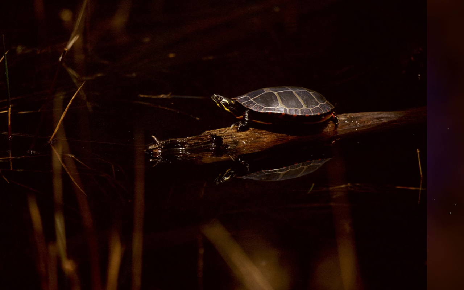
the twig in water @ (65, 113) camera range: 44 cm
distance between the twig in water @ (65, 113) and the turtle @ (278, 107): 30 cm
